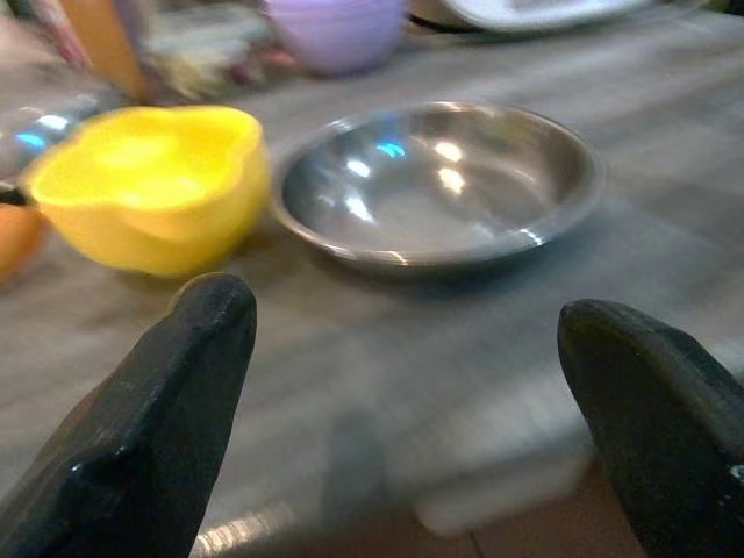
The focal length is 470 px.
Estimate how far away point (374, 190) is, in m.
0.258
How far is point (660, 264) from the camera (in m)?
0.202
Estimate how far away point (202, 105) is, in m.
0.430
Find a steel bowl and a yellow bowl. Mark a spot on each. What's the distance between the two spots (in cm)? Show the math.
Steel bowl: at (435, 180), depth ~ 26.3 cm
Yellow bowl: at (151, 174), depth ~ 25.9 cm
Offset across the image ~ 15.7 cm
Depth offset = 26.3 - 25.9 = 0.4 cm
Straight-line distance = sqrt(offset across the image**2 + depth offset**2) = sqrt(15.7**2 + 0.4**2) = 15.7 cm
